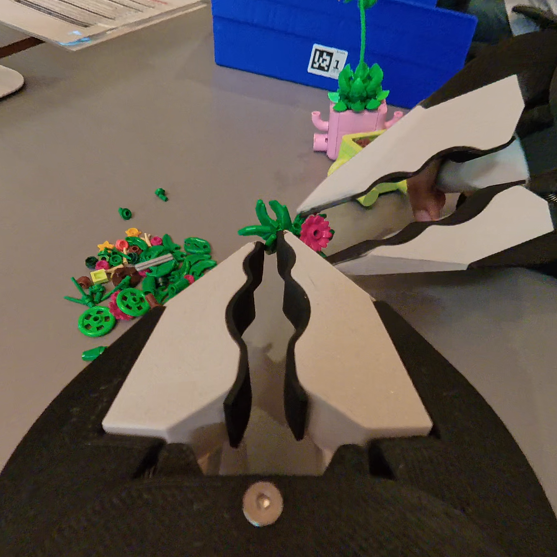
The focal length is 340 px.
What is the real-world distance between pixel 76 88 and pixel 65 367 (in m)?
0.296

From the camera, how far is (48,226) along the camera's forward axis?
0.221m

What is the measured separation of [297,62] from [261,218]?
13.17 inches

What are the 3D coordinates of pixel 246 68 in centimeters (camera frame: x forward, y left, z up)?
(40.8, 4.0, 25.7)

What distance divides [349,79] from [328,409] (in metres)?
0.291

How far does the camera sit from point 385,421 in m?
0.067

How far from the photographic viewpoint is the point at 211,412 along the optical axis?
68 millimetres

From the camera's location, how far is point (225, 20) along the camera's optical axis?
368mm

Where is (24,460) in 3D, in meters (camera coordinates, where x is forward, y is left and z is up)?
(0.058, 0.045, -0.032)

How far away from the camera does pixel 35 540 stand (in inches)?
1.91

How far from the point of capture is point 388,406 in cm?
7.0

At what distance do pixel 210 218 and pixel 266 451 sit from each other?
0.534ft

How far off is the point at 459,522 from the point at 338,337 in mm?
43

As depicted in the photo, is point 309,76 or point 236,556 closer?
point 236,556

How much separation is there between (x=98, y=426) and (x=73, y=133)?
304mm

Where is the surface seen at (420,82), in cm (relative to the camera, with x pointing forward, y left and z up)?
(39.6, -16.6, 22.9)

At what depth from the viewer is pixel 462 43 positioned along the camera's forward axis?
35.8 centimetres

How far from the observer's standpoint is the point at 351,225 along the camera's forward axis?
276 mm

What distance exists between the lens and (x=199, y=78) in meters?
0.385
